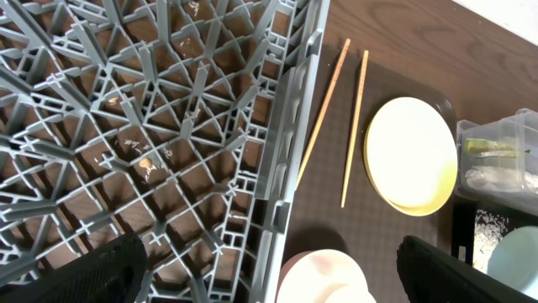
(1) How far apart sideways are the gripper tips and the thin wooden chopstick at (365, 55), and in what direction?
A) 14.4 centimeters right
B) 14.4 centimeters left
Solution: A
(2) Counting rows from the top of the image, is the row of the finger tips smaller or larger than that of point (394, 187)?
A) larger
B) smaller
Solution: A
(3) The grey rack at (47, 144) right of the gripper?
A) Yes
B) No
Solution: B
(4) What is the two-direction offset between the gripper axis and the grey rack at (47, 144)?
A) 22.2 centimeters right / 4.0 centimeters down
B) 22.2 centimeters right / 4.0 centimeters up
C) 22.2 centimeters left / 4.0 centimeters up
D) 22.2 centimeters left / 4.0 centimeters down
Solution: D
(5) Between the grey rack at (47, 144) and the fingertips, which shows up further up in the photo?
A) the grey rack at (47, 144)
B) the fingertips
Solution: A
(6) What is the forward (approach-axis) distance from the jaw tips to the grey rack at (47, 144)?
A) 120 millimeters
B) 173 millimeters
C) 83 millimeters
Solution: B
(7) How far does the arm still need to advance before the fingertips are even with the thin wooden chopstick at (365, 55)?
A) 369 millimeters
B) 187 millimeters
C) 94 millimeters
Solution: A
